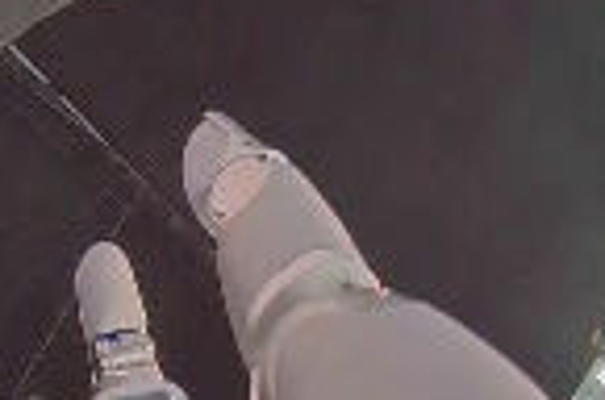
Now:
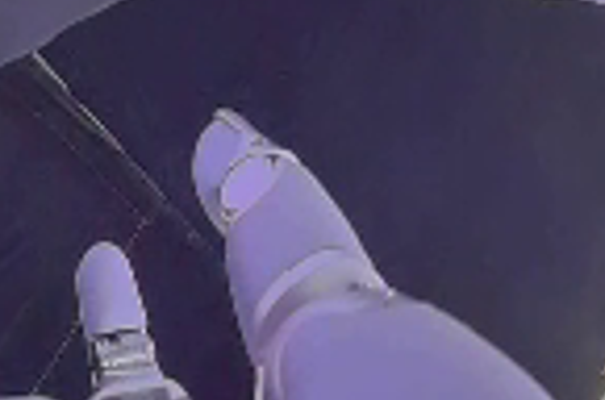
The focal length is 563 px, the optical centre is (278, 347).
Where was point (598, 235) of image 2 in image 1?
[582, 204]
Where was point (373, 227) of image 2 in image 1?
[355, 205]
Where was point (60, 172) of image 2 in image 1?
[41, 166]
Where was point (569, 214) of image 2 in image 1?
[552, 184]
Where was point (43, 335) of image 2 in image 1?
[32, 327]
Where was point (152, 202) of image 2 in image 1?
[134, 190]
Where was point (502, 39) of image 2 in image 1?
[480, 12]
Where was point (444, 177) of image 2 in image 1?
[425, 152]
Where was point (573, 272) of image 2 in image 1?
[558, 242]
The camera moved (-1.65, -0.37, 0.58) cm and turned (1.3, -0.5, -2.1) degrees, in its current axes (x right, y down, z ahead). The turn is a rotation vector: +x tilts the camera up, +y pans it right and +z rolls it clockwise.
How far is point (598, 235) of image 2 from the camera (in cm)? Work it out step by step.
Same point in image 1: (582, 204)
Lens distortion: too large to triangulate
Depth by eye ≈ 105.2 cm
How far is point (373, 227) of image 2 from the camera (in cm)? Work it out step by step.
Same point in image 1: (355, 205)
Lens distortion: too large to triangulate
Depth by eye ≈ 101.7 cm
